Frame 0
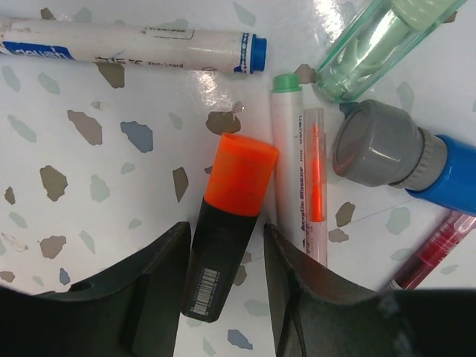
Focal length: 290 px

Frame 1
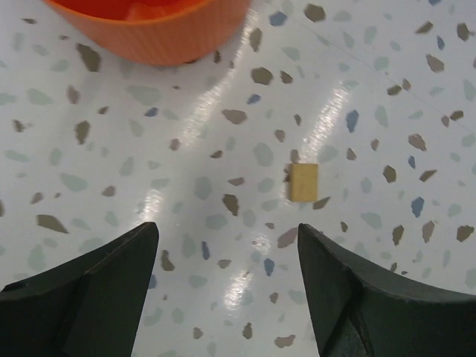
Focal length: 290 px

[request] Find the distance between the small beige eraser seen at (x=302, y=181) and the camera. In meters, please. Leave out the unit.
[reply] 0.243
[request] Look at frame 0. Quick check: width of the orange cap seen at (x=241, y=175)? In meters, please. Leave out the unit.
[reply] 0.026
